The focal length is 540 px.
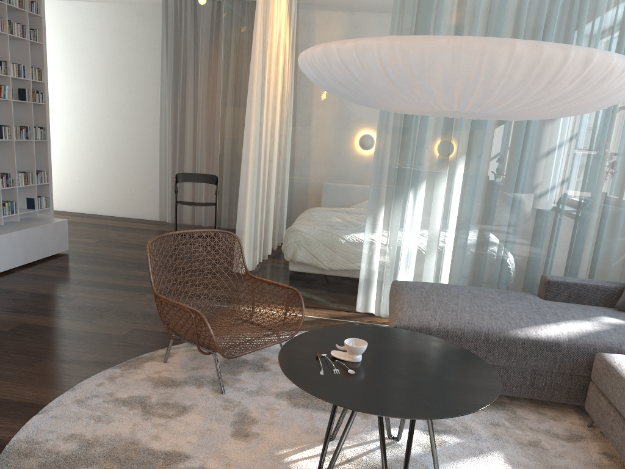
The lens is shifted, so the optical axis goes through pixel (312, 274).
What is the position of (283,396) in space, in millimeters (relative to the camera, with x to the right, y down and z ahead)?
(-147, 614, 2744)

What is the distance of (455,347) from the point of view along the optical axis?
2.31 meters

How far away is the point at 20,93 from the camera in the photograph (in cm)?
474

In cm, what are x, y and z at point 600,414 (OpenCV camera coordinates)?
(131, 63, 246)

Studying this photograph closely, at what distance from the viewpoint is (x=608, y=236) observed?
11.8ft

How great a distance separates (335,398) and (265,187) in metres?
2.34

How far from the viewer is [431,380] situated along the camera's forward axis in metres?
1.98

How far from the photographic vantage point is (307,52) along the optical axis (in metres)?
2.17

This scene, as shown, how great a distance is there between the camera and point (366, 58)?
1917 millimetres

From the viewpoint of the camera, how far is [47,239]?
5.01 metres

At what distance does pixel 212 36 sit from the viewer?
21.3ft

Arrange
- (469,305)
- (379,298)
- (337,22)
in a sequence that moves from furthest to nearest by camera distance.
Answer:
(379,298) → (337,22) → (469,305)

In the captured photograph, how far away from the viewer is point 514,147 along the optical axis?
11.6 ft

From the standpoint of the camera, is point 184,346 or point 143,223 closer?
point 184,346

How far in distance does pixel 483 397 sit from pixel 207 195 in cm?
560

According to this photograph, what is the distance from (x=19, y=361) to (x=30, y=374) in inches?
7.3

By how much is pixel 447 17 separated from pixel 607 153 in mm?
1348

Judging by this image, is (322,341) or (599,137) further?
(599,137)

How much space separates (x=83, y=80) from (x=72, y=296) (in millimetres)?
4359

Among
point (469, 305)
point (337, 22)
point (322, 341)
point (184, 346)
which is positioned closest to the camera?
point (322, 341)

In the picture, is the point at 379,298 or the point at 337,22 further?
the point at 379,298

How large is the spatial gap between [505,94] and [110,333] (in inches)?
105

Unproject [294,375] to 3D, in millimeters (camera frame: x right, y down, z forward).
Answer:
(-64, 357, 1926)
